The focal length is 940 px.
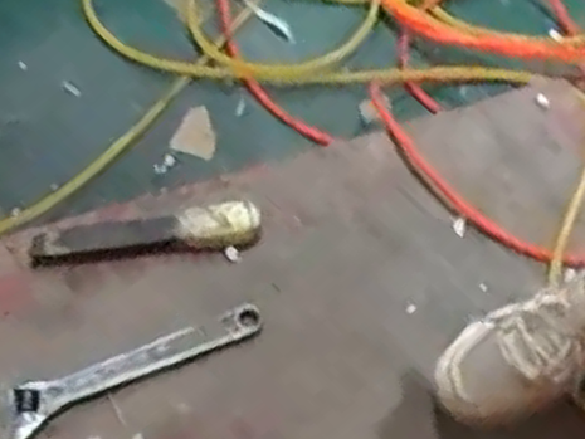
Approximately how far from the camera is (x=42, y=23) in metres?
1.204

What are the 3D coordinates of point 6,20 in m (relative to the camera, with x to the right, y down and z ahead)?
(-0.348, -0.241, 1.156)

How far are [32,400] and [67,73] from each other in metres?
0.514

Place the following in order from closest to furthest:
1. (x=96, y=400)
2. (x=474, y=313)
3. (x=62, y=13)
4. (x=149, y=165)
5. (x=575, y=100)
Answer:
(x=96, y=400)
(x=474, y=313)
(x=575, y=100)
(x=149, y=165)
(x=62, y=13)

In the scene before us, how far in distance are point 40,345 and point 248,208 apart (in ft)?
0.767

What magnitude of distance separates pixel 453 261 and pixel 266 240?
18.0 centimetres

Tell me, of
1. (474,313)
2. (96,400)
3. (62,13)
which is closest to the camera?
(96,400)

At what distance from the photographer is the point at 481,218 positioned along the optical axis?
0.933 meters

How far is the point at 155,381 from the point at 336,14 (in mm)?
577

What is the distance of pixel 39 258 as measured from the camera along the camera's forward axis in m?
0.864

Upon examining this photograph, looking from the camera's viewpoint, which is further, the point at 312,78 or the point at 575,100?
the point at 312,78

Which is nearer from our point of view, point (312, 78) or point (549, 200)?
point (549, 200)

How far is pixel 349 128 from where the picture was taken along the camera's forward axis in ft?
3.655

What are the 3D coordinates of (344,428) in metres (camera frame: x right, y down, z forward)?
(0.046, 0.186, 0.831)

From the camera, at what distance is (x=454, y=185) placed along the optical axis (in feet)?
3.127

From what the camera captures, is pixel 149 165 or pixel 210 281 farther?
pixel 149 165

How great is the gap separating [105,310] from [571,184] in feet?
1.533

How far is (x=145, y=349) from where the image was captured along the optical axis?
0.823m

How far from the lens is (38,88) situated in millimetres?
1151

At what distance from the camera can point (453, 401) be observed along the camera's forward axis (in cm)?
81.7

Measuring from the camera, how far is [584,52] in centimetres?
119.9

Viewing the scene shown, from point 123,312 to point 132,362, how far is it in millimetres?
60

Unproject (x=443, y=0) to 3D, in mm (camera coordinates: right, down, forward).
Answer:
(193, -279, 1245)
